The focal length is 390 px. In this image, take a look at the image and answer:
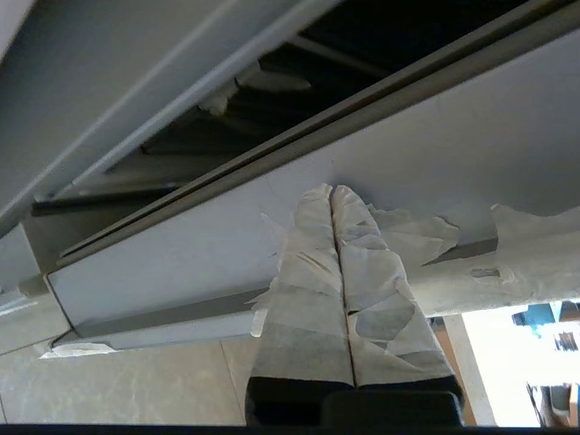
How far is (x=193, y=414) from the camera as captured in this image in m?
1.130

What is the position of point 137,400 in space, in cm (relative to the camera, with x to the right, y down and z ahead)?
(-40.6, 48.7, 103.8)

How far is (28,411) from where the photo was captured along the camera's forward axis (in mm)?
868

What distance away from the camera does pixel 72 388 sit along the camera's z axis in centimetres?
94.6

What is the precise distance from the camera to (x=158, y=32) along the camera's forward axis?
0.180 metres

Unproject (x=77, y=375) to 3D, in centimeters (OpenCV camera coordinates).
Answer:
(-52.5, 39.1, 96.6)

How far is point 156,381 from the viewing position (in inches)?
43.10

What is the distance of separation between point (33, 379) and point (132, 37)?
993 mm

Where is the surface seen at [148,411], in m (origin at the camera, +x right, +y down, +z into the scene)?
(-0.380, 0.522, 1.045)

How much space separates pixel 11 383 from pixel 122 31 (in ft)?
3.230

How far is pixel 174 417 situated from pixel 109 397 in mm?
194

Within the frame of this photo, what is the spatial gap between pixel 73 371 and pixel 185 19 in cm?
104.0

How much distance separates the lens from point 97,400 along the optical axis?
3.186 ft

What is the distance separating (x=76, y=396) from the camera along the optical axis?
37.18 inches

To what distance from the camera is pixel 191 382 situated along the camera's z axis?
1.165 m

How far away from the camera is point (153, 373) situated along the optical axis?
1098 mm
